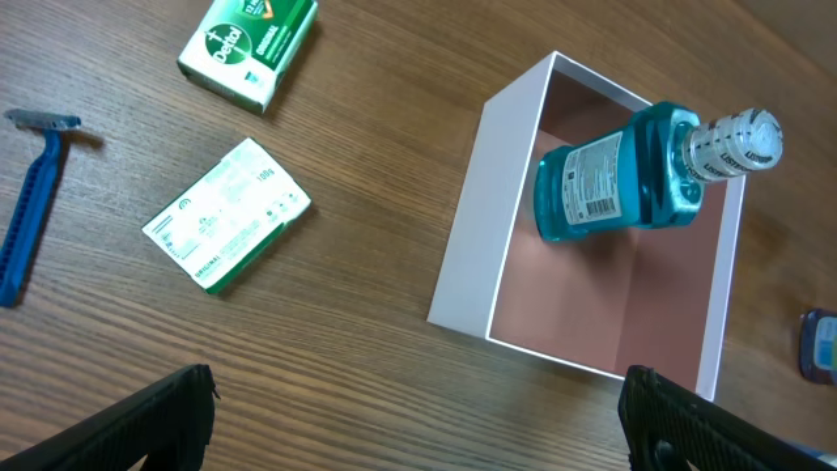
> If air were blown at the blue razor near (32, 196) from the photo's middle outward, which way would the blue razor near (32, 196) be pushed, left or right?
left
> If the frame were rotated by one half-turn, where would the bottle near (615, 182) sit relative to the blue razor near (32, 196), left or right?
left
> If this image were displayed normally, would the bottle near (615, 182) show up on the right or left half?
right
